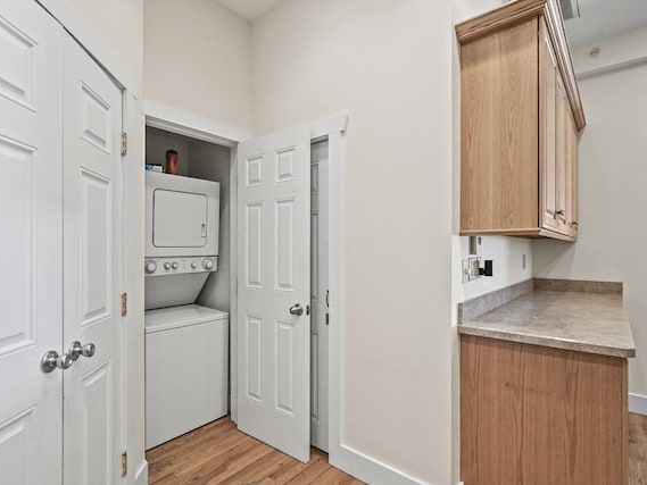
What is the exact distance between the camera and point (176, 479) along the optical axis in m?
2.08

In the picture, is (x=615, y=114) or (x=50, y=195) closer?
(x=50, y=195)

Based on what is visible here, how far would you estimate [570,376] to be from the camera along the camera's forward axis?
1.49m

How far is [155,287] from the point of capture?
2.81 meters

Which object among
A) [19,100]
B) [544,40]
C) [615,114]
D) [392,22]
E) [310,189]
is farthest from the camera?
[615,114]

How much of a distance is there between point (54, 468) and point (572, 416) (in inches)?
77.4

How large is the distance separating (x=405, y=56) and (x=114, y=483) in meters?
2.48

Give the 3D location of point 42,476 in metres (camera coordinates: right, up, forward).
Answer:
(-0.89, -0.74, 1.18)

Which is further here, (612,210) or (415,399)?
(612,210)

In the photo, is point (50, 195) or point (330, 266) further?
point (330, 266)

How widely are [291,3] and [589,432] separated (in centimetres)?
295

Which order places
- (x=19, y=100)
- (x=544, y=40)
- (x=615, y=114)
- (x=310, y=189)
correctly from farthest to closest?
(x=615, y=114), (x=310, y=189), (x=544, y=40), (x=19, y=100)

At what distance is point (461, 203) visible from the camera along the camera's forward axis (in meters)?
1.78

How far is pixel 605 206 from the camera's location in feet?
9.93

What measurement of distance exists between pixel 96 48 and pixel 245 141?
125 centimetres

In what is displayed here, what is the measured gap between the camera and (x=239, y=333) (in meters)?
2.67

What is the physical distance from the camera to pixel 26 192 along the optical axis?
44.5 inches

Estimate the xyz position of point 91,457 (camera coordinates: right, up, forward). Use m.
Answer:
(-0.92, -0.86, 1.48)

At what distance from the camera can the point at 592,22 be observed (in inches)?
105

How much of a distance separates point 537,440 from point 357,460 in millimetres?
968

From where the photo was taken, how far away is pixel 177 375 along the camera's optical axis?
8.23 feet

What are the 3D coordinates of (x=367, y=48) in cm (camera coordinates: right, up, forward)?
(25, 110, 203)

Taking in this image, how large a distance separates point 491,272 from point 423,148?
0.83m
